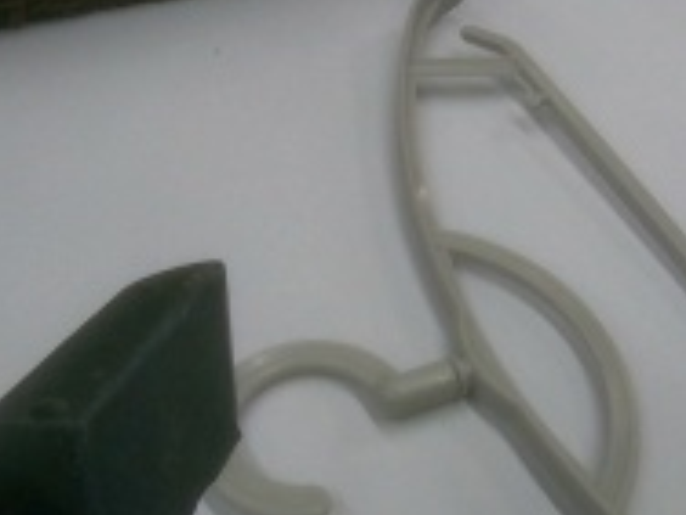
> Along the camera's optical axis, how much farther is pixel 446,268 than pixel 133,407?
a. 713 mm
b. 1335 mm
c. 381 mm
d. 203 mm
d
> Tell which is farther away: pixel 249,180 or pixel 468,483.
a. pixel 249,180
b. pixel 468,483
a
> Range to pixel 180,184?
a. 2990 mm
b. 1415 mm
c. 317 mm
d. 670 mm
c
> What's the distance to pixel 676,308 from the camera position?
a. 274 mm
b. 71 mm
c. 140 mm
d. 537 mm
a
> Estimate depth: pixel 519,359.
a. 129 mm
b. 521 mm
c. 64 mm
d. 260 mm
d
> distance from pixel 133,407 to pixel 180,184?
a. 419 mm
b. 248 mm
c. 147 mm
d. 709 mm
b
